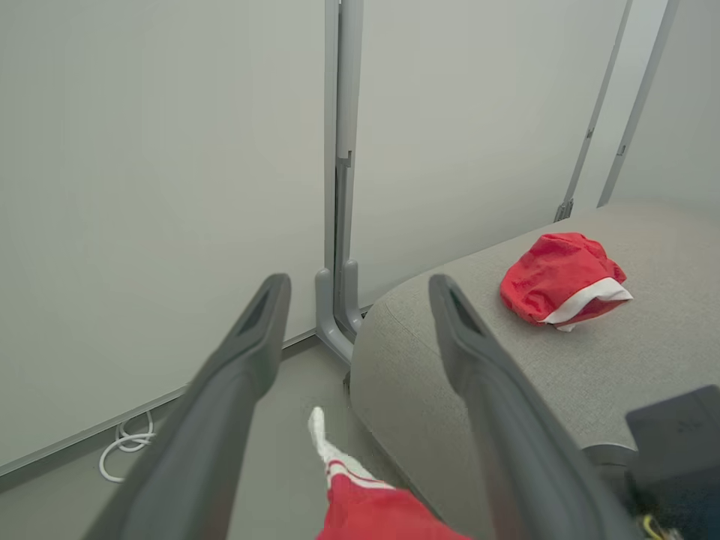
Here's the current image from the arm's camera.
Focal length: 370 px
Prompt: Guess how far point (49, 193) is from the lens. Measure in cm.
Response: 47.6 cm

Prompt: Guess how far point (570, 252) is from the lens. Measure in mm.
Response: 473 mm

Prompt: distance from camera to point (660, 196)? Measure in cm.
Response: 112.9 cm

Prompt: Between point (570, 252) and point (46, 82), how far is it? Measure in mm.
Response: 685 mm

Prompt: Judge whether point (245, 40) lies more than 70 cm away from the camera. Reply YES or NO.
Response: NO

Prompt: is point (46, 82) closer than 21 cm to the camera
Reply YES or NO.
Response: NO

